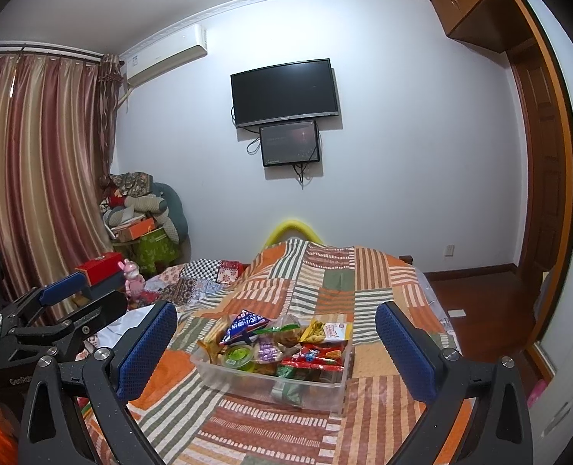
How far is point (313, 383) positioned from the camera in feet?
0.885

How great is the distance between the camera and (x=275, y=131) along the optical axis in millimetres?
1496

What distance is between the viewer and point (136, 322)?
74.2 centimetres

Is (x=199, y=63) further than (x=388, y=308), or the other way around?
(x=199, y=63)

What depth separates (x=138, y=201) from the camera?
5.435 feet

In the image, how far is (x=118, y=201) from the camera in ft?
5.494

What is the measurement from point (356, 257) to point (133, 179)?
1.916m

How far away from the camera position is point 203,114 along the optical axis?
5.293 ft

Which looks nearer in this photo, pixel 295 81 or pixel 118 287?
pixel 118 287

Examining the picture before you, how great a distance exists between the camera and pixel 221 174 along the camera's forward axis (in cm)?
172.9

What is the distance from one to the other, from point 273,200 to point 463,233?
5.039 ft

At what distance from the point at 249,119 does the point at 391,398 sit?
5.451 ft

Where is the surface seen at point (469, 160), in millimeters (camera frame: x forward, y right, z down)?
(1337, 1386, -549)

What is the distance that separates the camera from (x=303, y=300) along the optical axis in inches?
27.33

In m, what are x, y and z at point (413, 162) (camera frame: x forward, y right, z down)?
(1.447, 0.893, -0.496)

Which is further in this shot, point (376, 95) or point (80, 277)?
point (376, 95)

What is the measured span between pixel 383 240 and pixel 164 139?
1.955 meters

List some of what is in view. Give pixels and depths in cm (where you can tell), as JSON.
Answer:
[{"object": "blue rice-cracker bag", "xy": [243, 323], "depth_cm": 39.3}, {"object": "red noodle packet", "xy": [313, 356], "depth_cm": 31.1}, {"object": "clear plastic bin", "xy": [337, 388]}]
